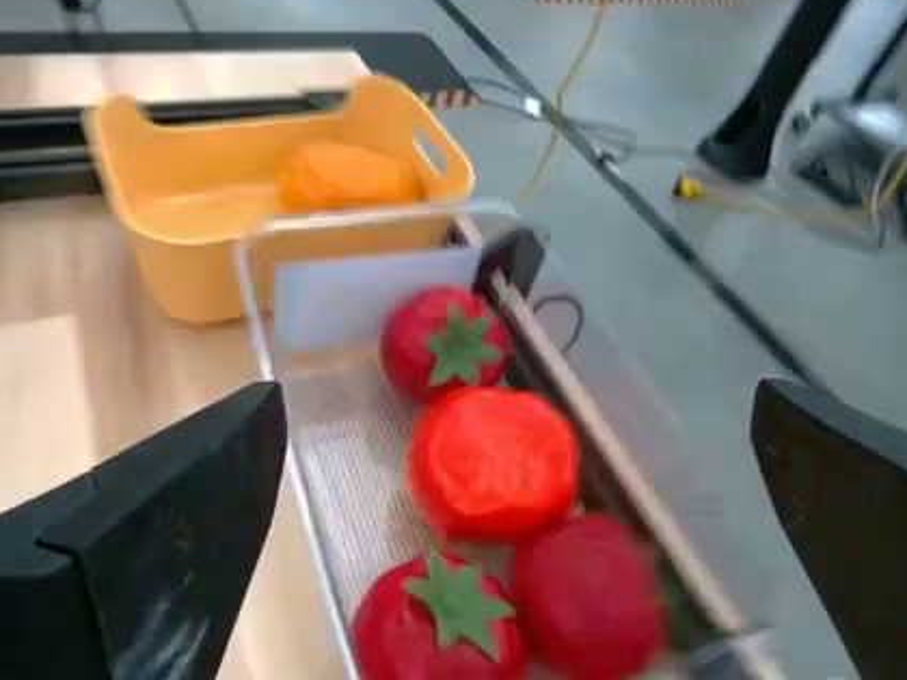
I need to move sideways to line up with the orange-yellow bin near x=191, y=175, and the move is 19 centimeters to the left.
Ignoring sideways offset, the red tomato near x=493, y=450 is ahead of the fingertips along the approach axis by 18 centimeters.
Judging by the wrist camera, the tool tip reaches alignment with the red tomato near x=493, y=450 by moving down.
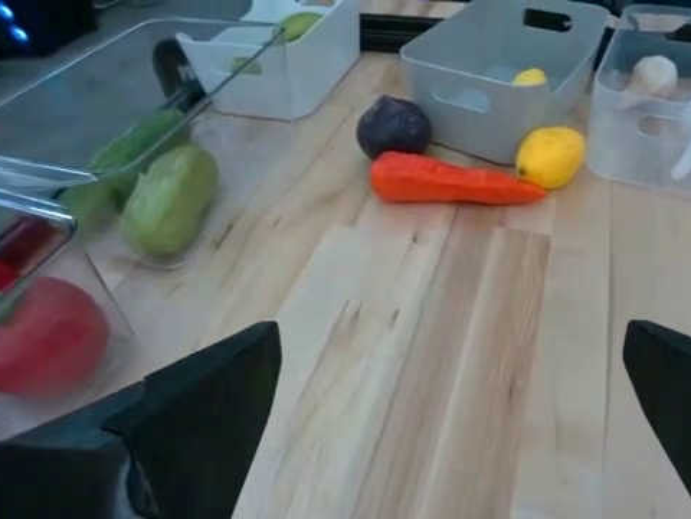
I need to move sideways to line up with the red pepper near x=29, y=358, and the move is 21 centimeters to the left.
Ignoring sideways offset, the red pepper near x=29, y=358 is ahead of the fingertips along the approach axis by 12 centimeters.
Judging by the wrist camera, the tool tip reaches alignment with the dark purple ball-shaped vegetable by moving up.
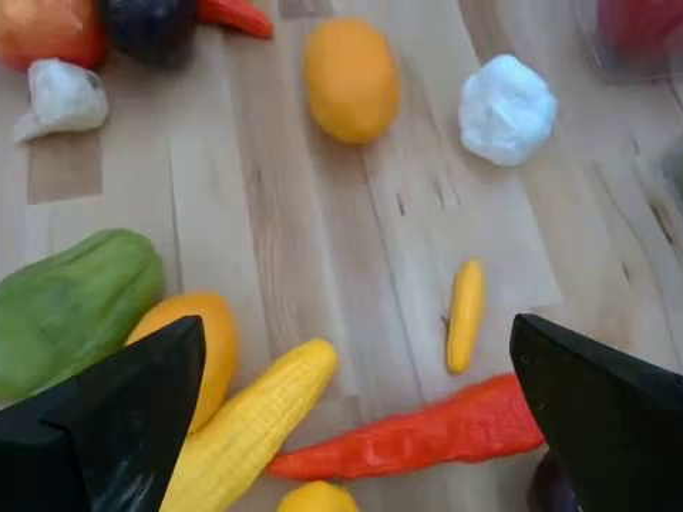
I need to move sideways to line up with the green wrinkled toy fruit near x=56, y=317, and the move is 13 centimeters to the left.
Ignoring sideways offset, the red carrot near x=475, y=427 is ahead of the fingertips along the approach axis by 8 centimeters.
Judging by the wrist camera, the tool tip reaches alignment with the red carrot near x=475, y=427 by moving down.
